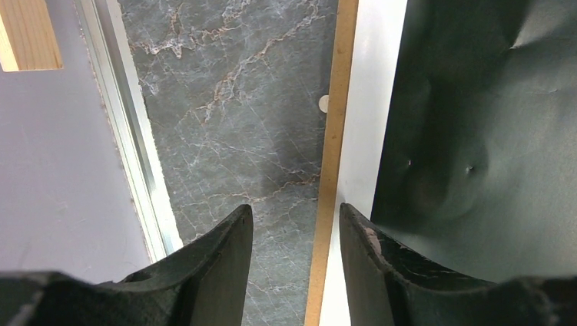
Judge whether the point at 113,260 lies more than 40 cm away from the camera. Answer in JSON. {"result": false}
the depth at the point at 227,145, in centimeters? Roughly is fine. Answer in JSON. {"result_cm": 17}
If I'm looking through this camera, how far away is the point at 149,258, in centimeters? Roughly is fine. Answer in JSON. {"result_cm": 29}
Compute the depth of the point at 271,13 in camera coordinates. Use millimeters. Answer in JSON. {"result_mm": 138}
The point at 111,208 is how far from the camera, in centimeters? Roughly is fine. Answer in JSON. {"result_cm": 26}
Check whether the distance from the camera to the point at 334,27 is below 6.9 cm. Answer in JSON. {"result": false}
